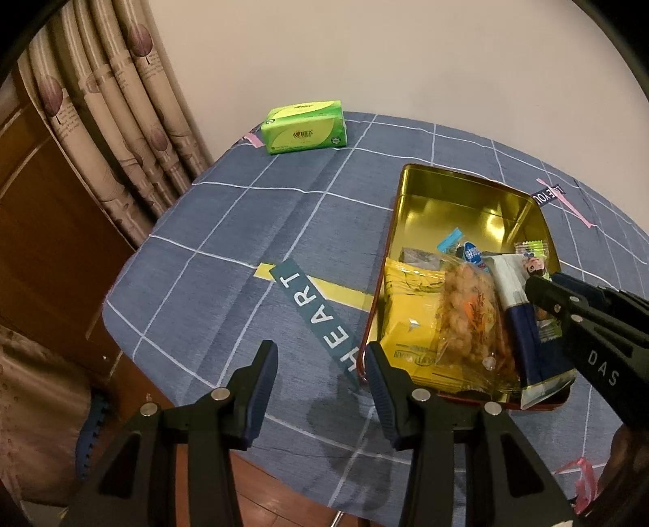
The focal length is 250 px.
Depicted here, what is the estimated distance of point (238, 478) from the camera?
53.0 cm

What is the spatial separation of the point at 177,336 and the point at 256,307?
95mm

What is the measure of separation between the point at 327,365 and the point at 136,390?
945mm

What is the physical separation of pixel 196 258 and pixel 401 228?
0.242 meters

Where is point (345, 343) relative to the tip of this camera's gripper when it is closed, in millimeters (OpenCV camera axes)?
(21, 18, 72)

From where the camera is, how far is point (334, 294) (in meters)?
0.227

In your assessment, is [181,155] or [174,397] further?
[181,155]

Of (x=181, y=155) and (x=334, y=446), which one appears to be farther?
(x=181, y=155)

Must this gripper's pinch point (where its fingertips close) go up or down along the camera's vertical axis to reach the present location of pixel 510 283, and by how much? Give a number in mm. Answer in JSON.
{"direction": "up", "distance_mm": 32}

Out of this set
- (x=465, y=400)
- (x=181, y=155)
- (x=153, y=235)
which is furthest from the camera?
(x=181, y=155)

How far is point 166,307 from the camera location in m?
0.246

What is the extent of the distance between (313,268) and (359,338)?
0.083 m

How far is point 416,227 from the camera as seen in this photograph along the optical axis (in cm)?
25.6

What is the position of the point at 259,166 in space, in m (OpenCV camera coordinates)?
(-0.099, -0.185, 0.370)

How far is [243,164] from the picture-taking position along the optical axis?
0.383 metres

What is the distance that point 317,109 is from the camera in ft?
1.102

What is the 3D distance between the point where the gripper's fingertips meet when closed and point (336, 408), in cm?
7.8

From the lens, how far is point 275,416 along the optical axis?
174mm

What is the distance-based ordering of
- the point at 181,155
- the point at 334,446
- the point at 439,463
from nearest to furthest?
the point at 439,463, the point at 334,446, the point at 181,155

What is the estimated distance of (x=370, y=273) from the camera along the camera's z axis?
0.773ft

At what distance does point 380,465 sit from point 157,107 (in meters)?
0.948

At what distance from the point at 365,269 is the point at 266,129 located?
28.2cm

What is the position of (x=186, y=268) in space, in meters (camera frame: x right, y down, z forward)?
(-0.162, -0.014, 0.272)

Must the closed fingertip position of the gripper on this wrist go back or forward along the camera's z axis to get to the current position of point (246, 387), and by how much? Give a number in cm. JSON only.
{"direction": "back", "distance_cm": 5.1}

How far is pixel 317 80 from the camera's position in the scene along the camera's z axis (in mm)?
419

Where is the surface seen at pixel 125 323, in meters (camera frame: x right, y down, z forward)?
(-0.246, 0.055, 0.241)
